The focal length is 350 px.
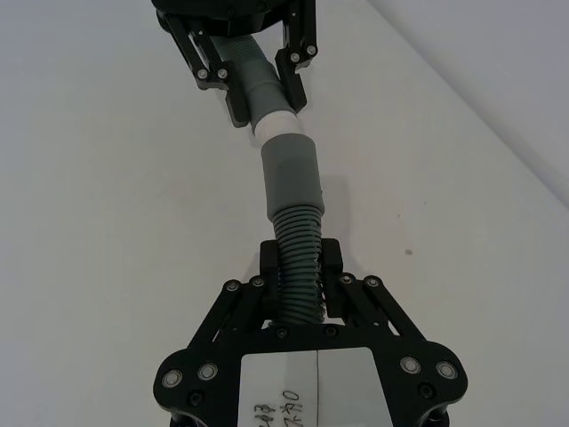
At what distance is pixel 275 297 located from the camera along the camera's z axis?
148 mm

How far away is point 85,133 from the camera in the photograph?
237mm

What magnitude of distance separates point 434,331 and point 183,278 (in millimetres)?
144

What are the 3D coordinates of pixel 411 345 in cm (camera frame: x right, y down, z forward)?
(4.0, 4.2, 11.1)

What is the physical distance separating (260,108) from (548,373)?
0.21 meters

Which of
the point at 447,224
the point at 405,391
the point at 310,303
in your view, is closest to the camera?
the point at 405,391

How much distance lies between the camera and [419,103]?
0.28 metres

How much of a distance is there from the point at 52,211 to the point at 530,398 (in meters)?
0.29

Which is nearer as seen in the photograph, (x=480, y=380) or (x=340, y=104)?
(x=480, y=380)

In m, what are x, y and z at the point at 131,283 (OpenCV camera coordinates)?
(-0.087, 0.039, 0.194)

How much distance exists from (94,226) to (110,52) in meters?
0.15

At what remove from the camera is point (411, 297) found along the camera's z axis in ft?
0.67

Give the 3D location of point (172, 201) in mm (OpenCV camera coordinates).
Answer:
(-72, -8, 219)

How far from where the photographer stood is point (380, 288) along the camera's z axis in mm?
145

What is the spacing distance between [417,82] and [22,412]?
13.12 inches

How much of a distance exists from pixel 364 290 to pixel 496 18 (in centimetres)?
29.7

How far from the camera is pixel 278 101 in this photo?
174mm

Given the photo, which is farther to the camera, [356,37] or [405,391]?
[356,37]

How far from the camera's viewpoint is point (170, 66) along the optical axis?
27.2 centimetres

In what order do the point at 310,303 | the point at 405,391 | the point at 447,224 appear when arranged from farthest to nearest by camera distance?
the point at 447,224
the point at 310,303
the point at 405,391

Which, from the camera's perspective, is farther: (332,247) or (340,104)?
(340,104)

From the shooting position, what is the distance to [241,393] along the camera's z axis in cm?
9.6

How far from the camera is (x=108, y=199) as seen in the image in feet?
0.71
